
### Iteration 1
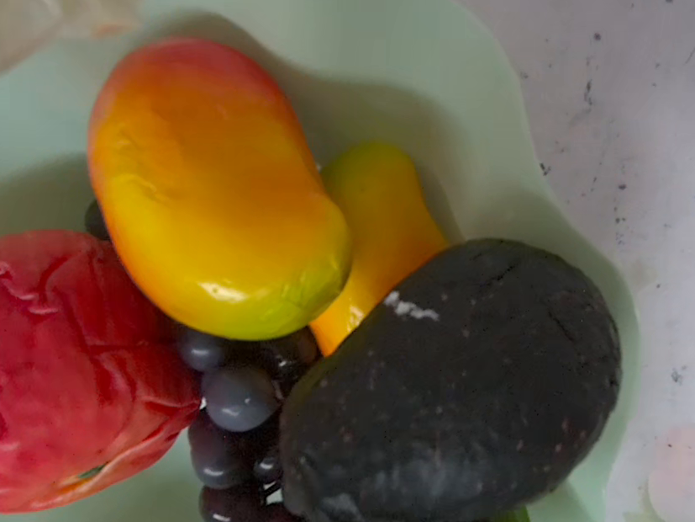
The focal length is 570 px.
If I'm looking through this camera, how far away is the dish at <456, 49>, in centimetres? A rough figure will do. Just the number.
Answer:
13
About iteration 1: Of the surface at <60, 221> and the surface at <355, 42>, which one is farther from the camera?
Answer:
surface at <60, 221>

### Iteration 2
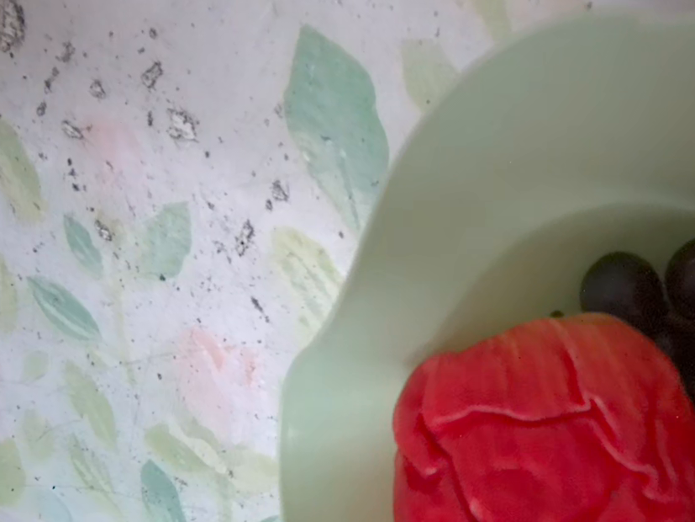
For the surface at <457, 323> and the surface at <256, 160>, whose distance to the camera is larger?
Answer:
surface at <256, 160>
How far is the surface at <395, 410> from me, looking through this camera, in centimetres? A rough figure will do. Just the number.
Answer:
11
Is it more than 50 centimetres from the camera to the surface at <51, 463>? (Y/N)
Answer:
N

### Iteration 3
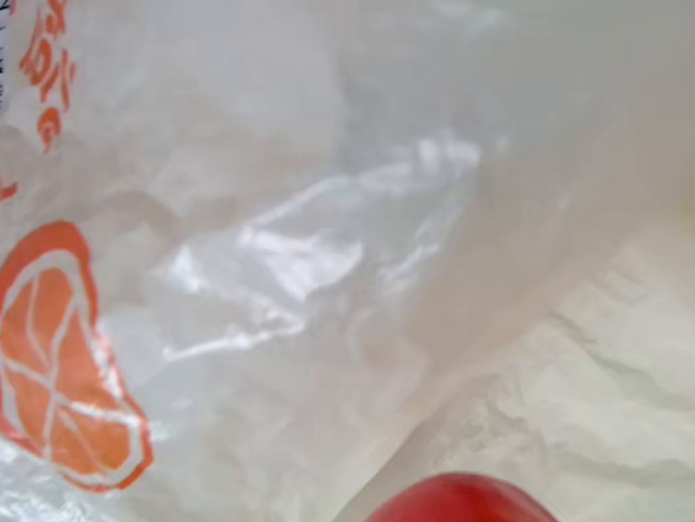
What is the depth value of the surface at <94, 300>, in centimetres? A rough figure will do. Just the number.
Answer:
15
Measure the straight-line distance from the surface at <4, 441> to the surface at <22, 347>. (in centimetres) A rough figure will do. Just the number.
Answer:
3
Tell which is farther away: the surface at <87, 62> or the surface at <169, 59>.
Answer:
surface at <87, 62>
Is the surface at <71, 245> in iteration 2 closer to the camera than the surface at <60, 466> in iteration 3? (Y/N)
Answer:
N
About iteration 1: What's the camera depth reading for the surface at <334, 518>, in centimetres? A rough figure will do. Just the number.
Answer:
11
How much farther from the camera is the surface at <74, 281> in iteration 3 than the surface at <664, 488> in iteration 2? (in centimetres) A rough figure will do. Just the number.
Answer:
8
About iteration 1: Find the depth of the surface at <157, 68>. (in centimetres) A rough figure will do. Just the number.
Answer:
15
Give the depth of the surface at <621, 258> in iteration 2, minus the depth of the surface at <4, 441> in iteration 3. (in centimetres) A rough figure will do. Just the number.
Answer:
-5
